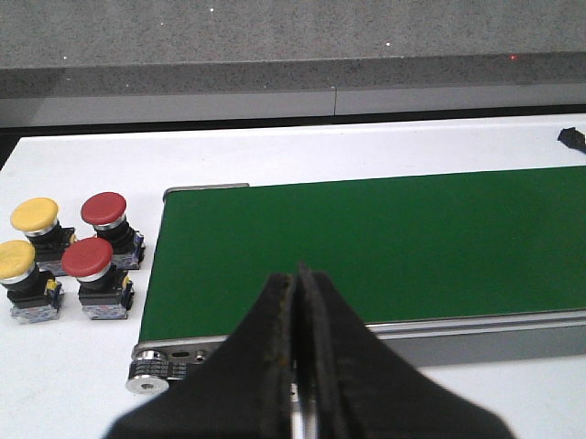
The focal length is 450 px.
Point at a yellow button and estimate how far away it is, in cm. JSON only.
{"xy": [35, 214], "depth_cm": 38.8}
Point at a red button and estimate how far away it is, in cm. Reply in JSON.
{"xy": [104, 208], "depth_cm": 39.3}
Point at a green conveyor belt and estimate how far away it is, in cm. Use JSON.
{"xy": [474, 242], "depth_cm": 36.8}
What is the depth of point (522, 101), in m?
0.61
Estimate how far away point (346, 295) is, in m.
0.34
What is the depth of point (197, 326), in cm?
31.8
